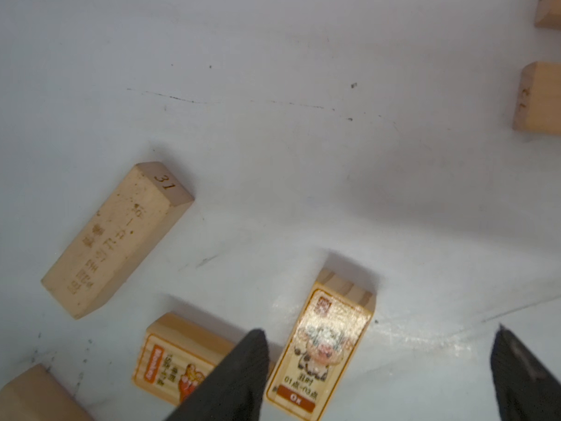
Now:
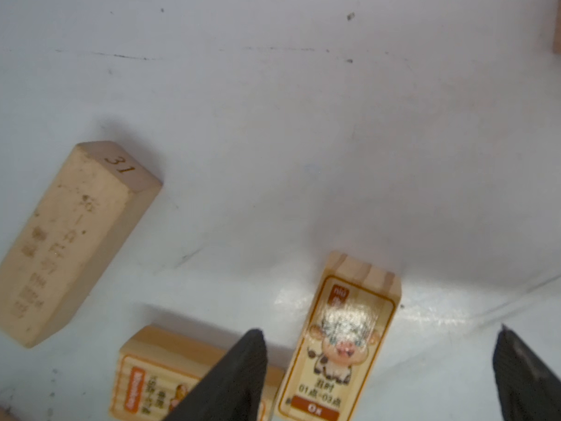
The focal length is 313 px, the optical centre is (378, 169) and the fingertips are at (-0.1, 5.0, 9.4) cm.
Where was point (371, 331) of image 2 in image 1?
[347, 339]
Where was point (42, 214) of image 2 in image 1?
[102, 215]
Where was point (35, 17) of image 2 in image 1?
[113, 63]
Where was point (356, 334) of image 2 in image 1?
[334, 340]
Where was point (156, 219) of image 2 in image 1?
[185, 226]
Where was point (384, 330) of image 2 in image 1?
[358, 339]
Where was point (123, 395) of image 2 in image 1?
[144, 367]
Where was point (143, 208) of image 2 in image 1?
[177, 217]
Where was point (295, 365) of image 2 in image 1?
[283, 360]
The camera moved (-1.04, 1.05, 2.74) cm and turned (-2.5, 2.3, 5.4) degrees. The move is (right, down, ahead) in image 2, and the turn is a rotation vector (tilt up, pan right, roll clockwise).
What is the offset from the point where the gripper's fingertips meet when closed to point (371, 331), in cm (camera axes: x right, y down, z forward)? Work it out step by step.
Same point in image 1: (347, 339)
Lens distortion: small
With the camera's turn undone = (347, 339) rotated by (2.5, -2.3, -5.4) degrees = (350, 325)
Parallax in x = 350 - 371 = -21 px
Pixels from centre = 350 - 378 = -28 px
Depth = (focal length * move right - pixels from centre * move ahead) / parallax = (313 * (-1.04) - (-28) * 2.74) / (-21) = (-325.52 - (-76.72)) / (-21) = -248.8 / (-21) = 11.8 cm
Right of the camera ~ -0.3 cm
Down from the camera ~ 5.8 cm
From the fingertips = (right, down, depth) - fingertips = (-0.3, 5.8, 11.8) - (-0.1, 5.0, 9.4) = (-0.2, 0.8, 2.4) cm
Between the fingers? no
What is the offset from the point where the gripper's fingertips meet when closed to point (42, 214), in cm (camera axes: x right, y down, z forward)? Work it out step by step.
Same point in image 1: (102, 215)
Lens distortion: small
With the camera's turn undone = (102, 215) rotated by (2.5, -2.3, -5.4) degrees = (86, 230)
Parallax in x = 86 - 42 = 44 px
Pixels from centre = 86 - 378 = -292 px
Depth = (focal length * move right - pixels from centre * move ahead) / parallax = (313 * (-1.04) - (-292) * 2.74) / 44 = (-325.52 - (-800.08)) / 44 = 474.56 / 44 = 10.8 cm
Right of the camera = (x - centre x) * depth / focal length = (42 - 378) * 10.8 / 313 = -11.6 cm
Down from the camera = (y - centre y) * depth / focal length = (214 - 169) * 10.8 / 313 = 1.6 cm
From the fingertips = (right, down, depth) - fingertips = (-11.6, 1.6, 10.8) - (-0.1, 5.0, 9.4) = (-11.5, -3.4, 1.4) cm
Between the fingers? no
